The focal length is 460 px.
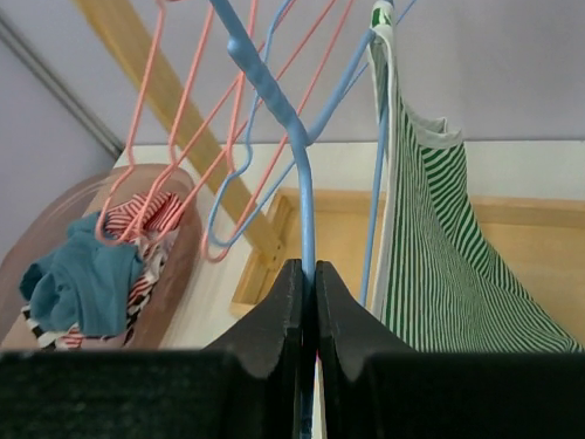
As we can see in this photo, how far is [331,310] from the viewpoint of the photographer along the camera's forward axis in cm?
9.7

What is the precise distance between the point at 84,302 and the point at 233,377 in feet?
2.469

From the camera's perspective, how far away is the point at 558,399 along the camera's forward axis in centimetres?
3.1

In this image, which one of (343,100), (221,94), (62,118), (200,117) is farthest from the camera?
(62,118)

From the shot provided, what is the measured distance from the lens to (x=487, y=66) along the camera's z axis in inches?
26.05

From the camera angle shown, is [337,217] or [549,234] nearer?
[549,234]

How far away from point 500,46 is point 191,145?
452 mm

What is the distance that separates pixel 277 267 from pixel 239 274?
7.6cm

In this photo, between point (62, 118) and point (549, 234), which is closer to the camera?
point (549, 234)

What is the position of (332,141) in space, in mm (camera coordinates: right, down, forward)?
(81, -157, 909)

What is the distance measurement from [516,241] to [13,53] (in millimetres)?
993

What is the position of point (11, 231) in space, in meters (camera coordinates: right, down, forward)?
(-0.570, 0.023, 0.952)

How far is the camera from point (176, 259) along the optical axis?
0.769m

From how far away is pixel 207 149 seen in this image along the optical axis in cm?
57.8

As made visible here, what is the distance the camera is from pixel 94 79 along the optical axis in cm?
96.6

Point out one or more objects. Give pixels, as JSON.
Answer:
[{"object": "thin blue wire hanger", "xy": [307, 189]}]

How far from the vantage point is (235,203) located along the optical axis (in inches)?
25.52

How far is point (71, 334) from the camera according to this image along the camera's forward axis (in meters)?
0.734
